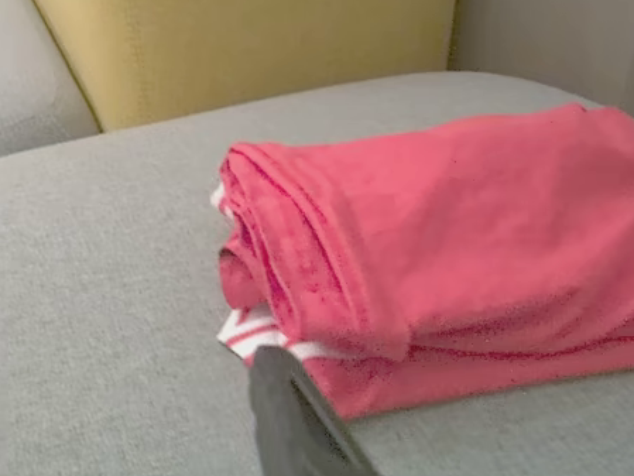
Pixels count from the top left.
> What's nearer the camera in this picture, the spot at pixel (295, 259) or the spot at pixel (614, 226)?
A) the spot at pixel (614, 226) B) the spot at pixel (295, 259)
B
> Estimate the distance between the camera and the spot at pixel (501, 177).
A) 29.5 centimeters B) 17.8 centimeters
A
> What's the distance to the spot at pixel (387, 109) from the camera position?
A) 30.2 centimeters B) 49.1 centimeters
B
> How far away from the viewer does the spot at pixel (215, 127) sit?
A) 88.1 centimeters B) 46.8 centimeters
B
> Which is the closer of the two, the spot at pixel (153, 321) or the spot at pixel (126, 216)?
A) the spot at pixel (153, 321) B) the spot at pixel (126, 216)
A
